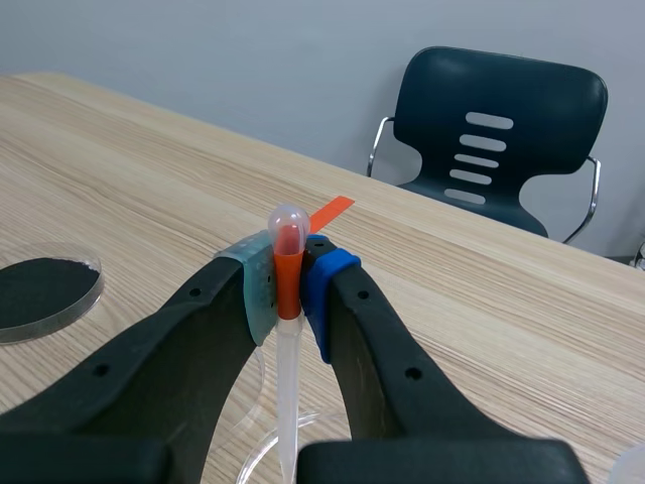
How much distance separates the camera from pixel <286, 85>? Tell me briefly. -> Estimated at 96.6 cm.
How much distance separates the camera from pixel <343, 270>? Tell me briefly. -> Estimated at 9.7 cm.
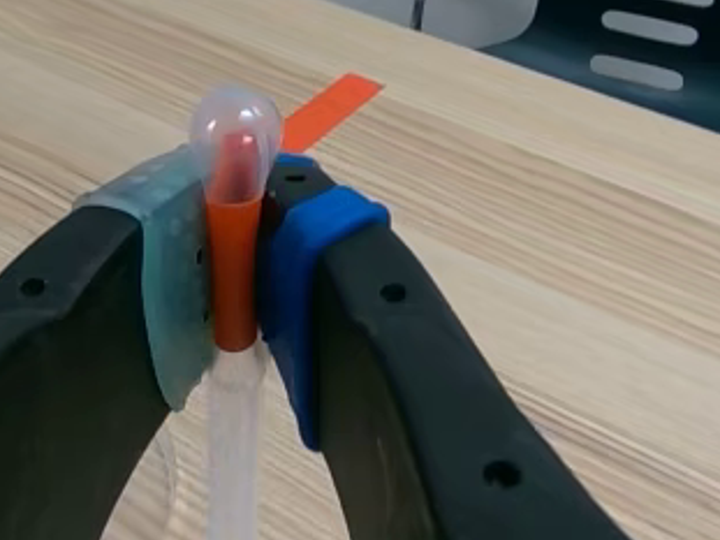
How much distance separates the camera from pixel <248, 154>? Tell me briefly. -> Estimated at 10.2 cm.
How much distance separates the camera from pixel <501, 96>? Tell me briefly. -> Estimated at 41.4 cm.
